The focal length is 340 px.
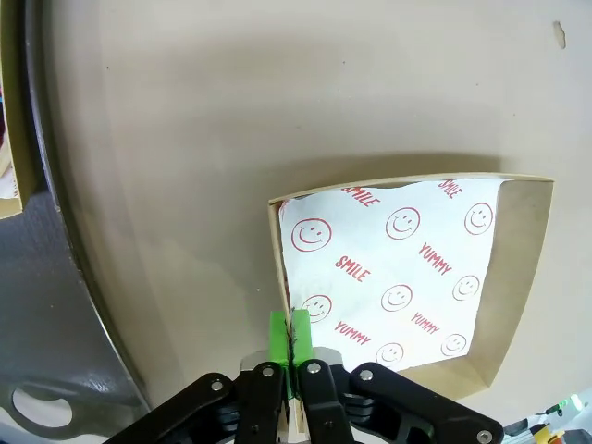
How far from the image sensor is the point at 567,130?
138 millimetres

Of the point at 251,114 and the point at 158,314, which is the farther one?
the point at 158,314

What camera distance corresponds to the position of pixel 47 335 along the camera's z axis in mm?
177

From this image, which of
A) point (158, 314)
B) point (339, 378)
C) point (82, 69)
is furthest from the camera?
point (158, 314)

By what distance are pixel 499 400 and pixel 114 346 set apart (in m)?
0.304

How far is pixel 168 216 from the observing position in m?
0.151

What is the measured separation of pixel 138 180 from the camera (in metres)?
0.143

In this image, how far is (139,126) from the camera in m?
0.133

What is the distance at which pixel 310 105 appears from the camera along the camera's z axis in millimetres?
134

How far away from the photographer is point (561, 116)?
5.31 inches

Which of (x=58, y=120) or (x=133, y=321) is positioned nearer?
(x=58, y=120)

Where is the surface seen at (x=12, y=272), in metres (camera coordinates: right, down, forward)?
(-0.180, 0.029, 0.157)

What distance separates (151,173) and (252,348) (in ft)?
0.365

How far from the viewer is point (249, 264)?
6.38 inches

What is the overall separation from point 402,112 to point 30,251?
21.2cm

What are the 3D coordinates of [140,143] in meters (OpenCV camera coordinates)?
(-0.070, -0.037, 0.136)

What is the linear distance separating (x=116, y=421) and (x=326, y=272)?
0.202 metres

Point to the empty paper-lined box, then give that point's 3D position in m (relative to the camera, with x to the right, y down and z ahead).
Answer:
[407, 277], at (0.059, 0.027, 0.168)
